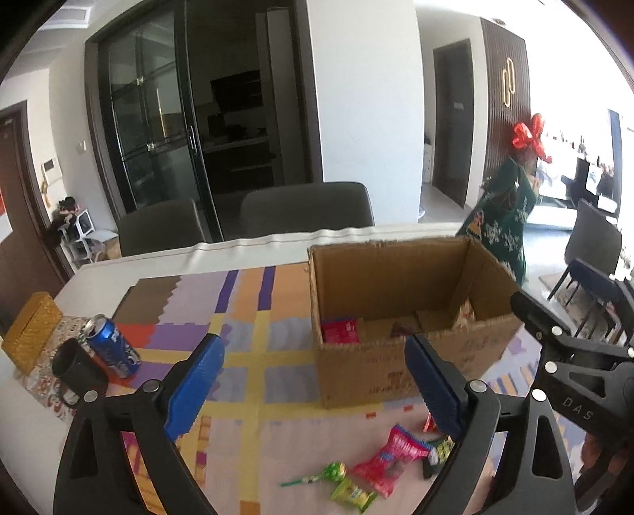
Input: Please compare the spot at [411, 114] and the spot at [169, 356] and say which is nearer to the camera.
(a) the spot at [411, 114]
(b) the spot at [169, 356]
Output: (b) the spot at [169, 356]
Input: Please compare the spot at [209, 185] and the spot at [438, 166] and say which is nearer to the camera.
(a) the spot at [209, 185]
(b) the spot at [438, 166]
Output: (a) the spot at [209, 185]
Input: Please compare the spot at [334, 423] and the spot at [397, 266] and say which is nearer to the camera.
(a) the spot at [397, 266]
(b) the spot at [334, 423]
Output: (b) the spot at [334, 423]
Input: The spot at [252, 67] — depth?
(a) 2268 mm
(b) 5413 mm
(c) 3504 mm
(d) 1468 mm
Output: (a) 2268 mm
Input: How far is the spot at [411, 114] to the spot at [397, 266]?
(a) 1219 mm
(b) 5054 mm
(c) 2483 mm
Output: (a) 1219 mm
